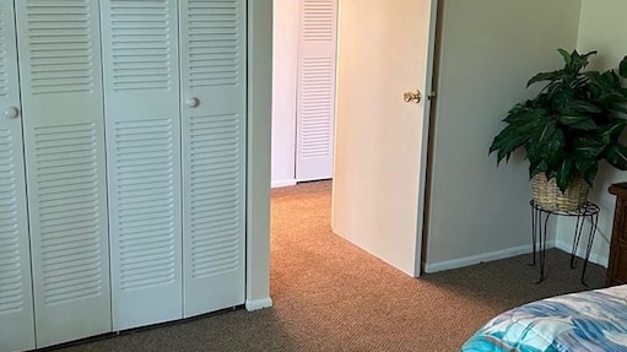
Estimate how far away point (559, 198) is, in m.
3.707
